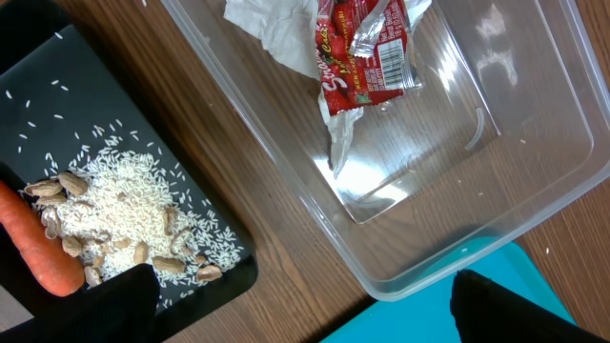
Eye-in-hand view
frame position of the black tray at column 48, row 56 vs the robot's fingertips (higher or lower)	higher
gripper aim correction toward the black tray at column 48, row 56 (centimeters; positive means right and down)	[-21.0, -4.7]
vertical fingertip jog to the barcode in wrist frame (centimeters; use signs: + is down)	-5.3
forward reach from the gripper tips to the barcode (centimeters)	15.8
